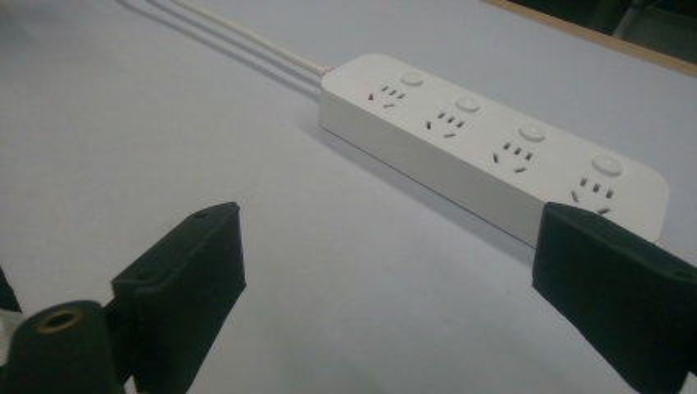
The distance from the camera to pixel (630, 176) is 7.2 inches.
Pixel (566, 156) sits 7.5 inches from the camera.
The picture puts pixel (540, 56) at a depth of 13.1 inches.
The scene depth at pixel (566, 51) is 13.6 inches.
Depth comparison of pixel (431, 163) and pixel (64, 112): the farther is pixel (64, 112).
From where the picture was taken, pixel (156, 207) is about 7.4 inches away.
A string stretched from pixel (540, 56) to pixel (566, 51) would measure 1.4 inches.
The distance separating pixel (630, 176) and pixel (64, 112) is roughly 13.5 inches.
